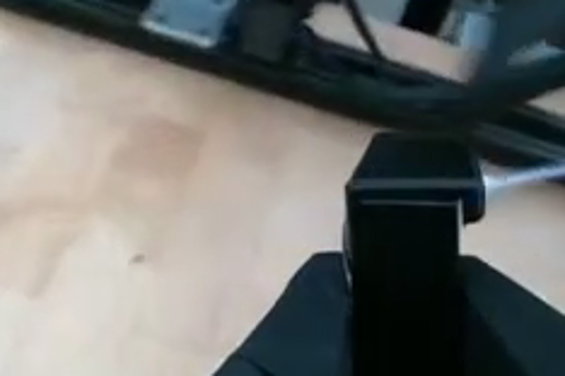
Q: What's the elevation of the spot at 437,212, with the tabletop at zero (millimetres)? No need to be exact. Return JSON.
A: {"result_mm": 237}
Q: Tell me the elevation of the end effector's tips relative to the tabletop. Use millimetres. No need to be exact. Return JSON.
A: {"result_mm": 216}
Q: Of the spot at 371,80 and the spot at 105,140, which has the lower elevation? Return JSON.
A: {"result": "spot at 105,140"}
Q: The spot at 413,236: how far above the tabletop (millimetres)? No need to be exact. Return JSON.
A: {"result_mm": 234}
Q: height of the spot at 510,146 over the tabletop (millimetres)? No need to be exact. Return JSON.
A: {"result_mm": 18}
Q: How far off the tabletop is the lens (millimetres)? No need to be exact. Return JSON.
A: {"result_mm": 289}
